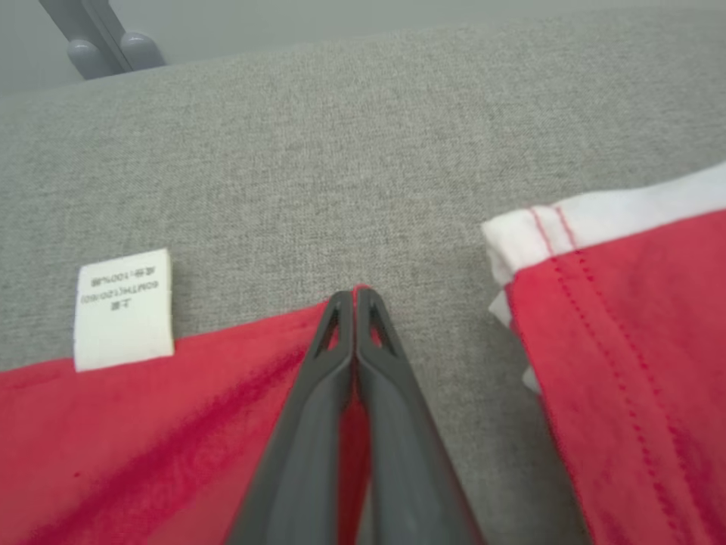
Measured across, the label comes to 3.0 cm.
